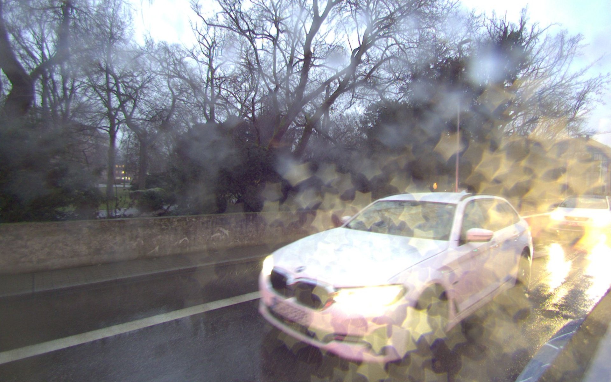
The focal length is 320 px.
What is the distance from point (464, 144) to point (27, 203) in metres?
19.8

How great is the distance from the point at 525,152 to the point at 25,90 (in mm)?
31365

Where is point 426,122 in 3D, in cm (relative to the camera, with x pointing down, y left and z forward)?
(-303, -605, 1527)

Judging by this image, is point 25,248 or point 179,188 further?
point 179,188

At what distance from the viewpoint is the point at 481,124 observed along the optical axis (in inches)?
752

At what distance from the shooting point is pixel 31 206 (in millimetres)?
5874

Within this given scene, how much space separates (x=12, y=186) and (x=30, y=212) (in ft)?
2.69

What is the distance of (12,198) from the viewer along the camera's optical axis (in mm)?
5674

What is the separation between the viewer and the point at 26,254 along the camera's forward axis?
4995mm

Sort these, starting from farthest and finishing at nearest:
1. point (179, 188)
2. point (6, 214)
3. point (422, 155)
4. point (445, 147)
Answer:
point (445, 147) → point (422, 155) → point (179, 188) → point (6, 214)

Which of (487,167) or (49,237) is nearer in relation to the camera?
(49,237)

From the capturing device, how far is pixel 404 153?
14327 mm

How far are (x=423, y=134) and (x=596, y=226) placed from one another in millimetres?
7470

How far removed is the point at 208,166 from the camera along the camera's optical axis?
901 centimetres

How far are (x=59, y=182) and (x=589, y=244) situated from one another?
15.9 m

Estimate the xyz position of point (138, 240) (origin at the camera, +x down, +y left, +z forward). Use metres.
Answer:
(0.97, 3.12, 6.06)

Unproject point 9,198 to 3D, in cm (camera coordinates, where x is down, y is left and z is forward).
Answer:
(19, 522, 564)

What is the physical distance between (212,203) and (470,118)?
57.8 ft

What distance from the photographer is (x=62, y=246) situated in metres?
5.31

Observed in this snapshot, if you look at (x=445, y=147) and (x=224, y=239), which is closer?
(x=224, y=239)

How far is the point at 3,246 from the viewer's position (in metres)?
4.85

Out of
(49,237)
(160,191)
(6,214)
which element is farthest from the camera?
(160,191)

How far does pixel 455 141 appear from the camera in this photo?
58.8 ft
